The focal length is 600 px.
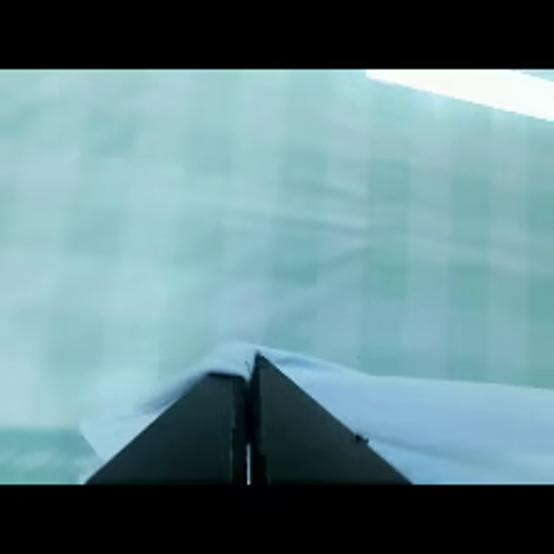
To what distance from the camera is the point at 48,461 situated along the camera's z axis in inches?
15.41

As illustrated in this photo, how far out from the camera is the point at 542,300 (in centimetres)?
51.3

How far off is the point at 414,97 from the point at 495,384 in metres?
0.255

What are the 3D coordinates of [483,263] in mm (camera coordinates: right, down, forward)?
(192, -20, 507)

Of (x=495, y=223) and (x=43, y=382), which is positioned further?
(x=495, y=223)

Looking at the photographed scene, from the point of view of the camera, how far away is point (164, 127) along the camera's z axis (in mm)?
462

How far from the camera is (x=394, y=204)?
498 mm

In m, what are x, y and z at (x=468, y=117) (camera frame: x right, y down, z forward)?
(0.188, -0.151, 0.530)

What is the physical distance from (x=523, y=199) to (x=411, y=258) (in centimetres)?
12.7

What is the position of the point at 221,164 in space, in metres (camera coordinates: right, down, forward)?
(-0.029, -0.096, 0.468)

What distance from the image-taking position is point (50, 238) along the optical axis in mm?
425

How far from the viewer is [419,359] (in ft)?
1.559

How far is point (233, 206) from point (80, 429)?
199 mm

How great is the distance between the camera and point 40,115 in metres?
0.441

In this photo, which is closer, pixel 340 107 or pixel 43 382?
pixel 43 382

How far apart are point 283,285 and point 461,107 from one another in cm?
23.7

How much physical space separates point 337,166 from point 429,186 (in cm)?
8.3

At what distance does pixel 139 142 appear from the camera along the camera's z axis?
454 mm

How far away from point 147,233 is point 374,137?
211mm

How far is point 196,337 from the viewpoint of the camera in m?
0.435
